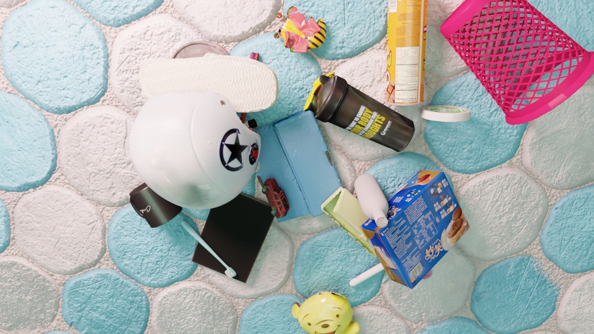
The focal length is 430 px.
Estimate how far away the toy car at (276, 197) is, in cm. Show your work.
Opposite edges: (267, 179), (285, 215)
Real size across the view ≈ 8.9 cm
Size in the image = sqrt((285 - 267)^2 + (215 - 179)^2) = 40 px
Depth = focal length * real size / size in the image = 430 * 8.9 / 40 = 95.7 cm
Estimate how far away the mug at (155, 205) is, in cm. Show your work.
Opposite edges: (136, 187), (169, 220)
Real size across the view ≈ 10.3 cm
Size in the image = sqrt((169 - 136)^2 + (220 - 187)^2) = 47 px
Depth = focal length * real size / size in the image = 430 * 10.3 / 47 = 94.2 cm
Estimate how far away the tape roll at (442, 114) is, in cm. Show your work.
Opposite edges: (421, 112), (470, 115)
Real size across the view ≈ 9.9 cm
Size in the image = sqrt((470 - 421)^2 + (115 - 112)^2) = 49 px
Depth = focal length * real size / size in the image = 430 * 9.9 / 49 = 86.9 cm
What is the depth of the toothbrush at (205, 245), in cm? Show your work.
Opposite edges: (181, 222), (234, 277)
Real size across the view ≈ 17.7 cm
Size in the image = sqrt((234 - 181)^2 + (277 - 222)^2) = 76 px
Depth = focal length * real size / size in the image = 430 * 17.7 / 76 = 100.1 cm
